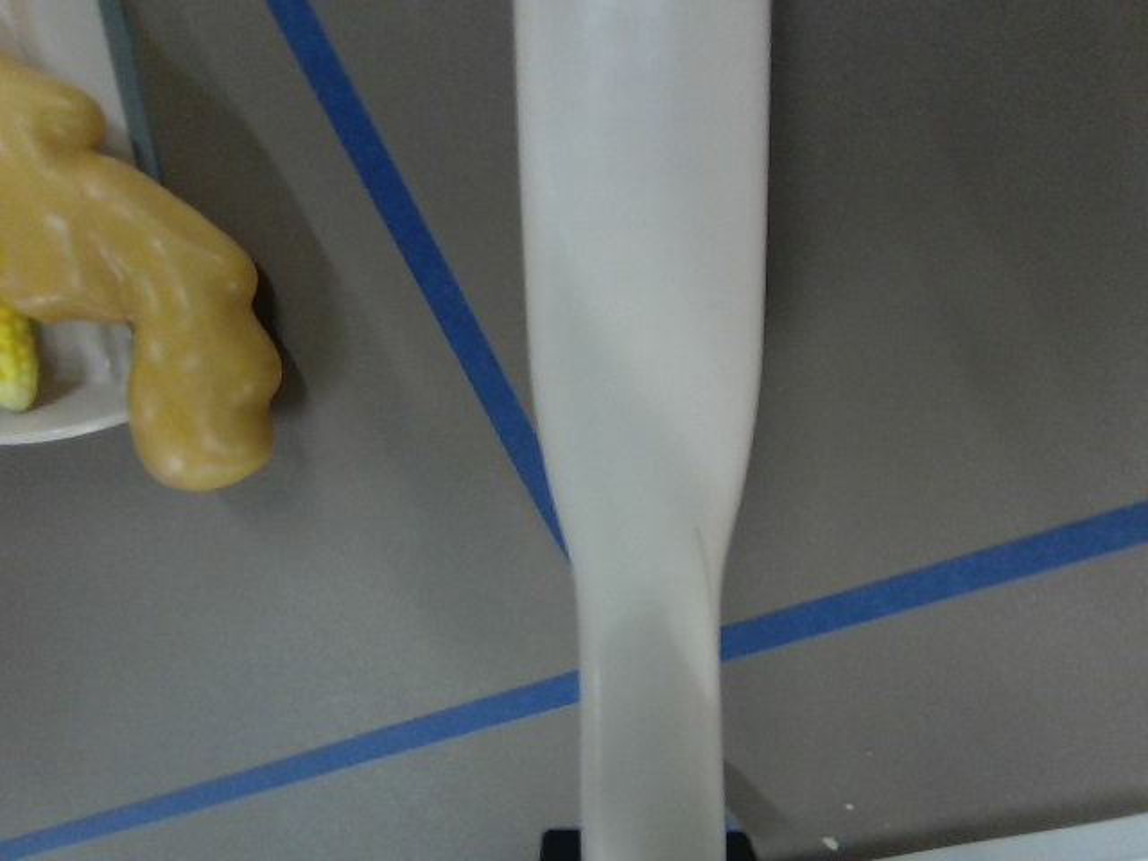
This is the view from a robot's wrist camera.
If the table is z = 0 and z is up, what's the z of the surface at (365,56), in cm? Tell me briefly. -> Its height is 0.0 centimeters.
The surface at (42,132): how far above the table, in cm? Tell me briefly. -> Its height is 2.6 centimeters.
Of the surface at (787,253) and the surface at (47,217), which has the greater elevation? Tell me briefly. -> The surface at (47,217) is higher.
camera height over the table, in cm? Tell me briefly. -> It's 19.5 centimeters up.
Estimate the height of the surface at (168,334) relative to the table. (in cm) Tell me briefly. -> It's 2.6 centimeters up.
